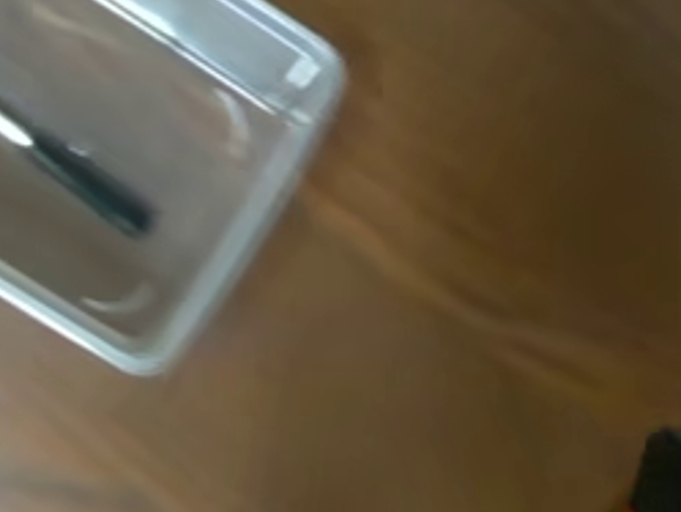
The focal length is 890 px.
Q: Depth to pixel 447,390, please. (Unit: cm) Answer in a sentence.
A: The depth of pixel 447,390 is 53.9 centimetres.
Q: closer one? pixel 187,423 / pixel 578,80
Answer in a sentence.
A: In the comparison between pixel 187,423 and pixel 578,80, the closer to the camera is pixel 187,423.
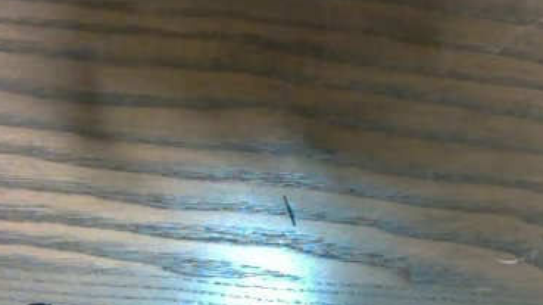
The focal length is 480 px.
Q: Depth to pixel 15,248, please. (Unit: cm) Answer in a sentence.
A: The depth of pixel 15,248 is 16.0 centimetres.
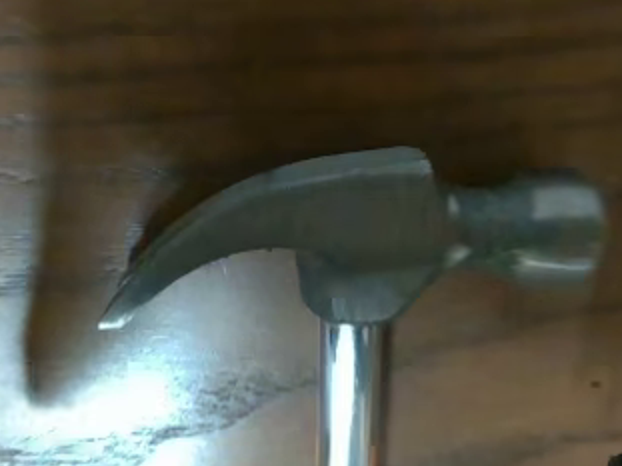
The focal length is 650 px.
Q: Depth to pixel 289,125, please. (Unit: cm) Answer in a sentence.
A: The depth of pixel 289,125 is 9.4 centimetres.
